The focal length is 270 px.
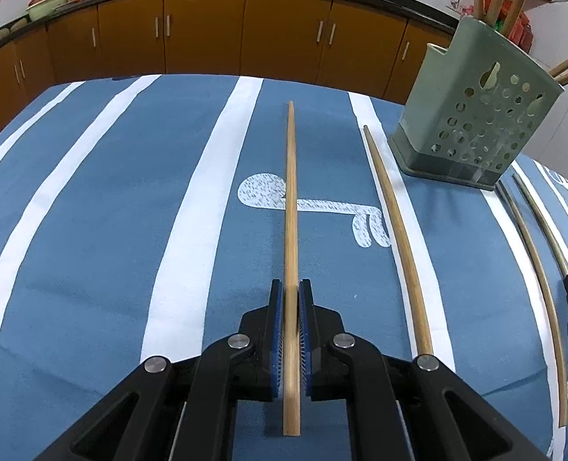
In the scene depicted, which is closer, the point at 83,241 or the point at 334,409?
the point at 334,409

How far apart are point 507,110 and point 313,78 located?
1.211m

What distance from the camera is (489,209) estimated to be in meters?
0.202

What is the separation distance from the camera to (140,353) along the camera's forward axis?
0.331ft

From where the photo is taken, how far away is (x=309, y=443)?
0.088 meters

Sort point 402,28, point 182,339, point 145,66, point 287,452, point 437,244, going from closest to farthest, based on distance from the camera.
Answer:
point 287,452, point 182,339, point 437,244, point 402,28, point 145,66

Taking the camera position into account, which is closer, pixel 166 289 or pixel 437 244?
pixel 166 289

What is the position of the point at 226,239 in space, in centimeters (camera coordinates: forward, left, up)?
(14.6, 3.1, -0.5)

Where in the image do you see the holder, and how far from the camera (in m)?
[474,121], 0.160 m

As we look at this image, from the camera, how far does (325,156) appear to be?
0.204 metres

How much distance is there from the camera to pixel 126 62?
3.257 ft

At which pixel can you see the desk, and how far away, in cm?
(95, 221), 13.8 cm

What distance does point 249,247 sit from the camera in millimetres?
145

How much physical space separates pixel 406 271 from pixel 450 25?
2.100 metres

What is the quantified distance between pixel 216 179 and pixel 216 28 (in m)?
1.182

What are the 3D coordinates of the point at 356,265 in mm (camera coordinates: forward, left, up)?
(147, -40, -20)

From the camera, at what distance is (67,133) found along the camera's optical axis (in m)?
0.187

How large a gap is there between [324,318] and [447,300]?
3.77 inches

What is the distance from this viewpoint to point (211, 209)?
0.157 metres
